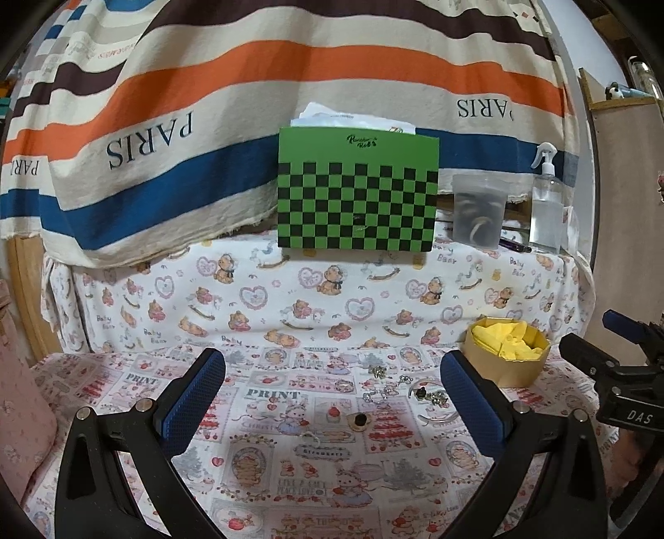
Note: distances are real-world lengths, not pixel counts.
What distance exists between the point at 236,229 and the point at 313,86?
0.241 metres

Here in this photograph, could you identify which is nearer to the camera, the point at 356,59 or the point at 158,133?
the point at 158,133

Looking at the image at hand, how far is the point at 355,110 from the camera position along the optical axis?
12.59 inches

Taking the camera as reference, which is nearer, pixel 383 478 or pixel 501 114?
pixel 383 478

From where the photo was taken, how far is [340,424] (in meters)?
0.201

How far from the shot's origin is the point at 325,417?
20.9 cm

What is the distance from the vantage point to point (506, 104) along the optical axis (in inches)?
10.76

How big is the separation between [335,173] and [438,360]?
256mm

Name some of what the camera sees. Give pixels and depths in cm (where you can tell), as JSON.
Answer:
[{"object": "printed cloth", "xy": [291, 464], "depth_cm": 15.3}, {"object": "bangle", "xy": [432, 400]}, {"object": "striped drape", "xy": [249, 83], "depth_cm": 23.0}]

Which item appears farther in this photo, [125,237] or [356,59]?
[356,59]

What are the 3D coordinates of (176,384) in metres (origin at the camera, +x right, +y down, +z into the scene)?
(-0.055, 0.039, 0.074)

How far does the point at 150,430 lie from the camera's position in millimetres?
51

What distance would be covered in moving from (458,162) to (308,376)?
1.317 ft

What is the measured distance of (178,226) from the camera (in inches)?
10.56

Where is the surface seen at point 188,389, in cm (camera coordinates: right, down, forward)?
(-4.9, 3.9, 7.3)

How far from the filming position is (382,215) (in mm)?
260

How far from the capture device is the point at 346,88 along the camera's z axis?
0.303 m

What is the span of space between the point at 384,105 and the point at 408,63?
0.093 metres
